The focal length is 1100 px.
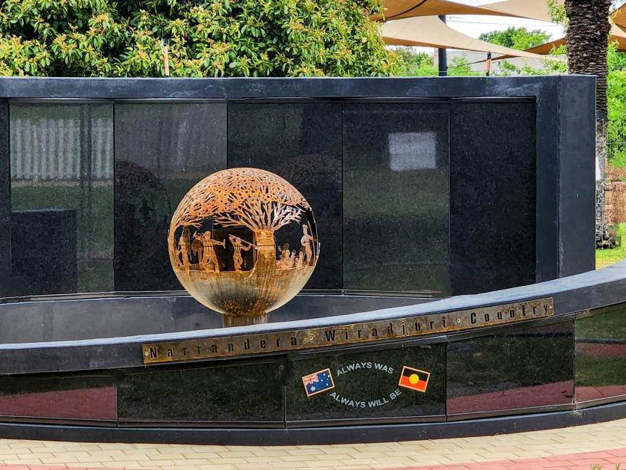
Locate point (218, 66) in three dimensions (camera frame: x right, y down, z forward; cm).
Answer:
(-146, -260, 1694)

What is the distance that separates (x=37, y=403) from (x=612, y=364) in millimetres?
4280

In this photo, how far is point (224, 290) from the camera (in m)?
9.04

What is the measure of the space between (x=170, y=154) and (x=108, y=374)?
12.9 feet

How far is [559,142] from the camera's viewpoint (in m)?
10.6

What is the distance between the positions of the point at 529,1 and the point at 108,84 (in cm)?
3208

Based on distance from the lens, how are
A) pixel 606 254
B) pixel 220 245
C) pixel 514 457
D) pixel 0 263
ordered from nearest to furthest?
pixel 514 457, pixel 220 245, pixel 0 263, pixel 606 254

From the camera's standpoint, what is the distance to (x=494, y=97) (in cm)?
1081

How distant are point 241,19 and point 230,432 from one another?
11.1 meters

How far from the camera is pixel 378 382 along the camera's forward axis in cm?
776

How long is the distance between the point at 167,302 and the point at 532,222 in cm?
370

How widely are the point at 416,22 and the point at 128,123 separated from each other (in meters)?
34.1

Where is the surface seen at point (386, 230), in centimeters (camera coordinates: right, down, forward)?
(74, -5, 1118)

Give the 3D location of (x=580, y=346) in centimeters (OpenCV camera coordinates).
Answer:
(196, 81, 817)

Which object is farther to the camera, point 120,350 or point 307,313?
point 307,313

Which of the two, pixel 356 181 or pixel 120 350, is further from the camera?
pixel 356 181

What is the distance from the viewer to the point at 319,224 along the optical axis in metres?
11.2

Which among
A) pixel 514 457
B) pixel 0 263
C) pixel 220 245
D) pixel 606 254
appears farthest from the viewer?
pixel 606 254

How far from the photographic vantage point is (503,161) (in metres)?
10.9

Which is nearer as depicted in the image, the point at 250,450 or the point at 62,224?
the point at 250,450

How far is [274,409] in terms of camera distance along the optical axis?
7.66m

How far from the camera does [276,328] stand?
7.53m

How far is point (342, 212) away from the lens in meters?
11.2
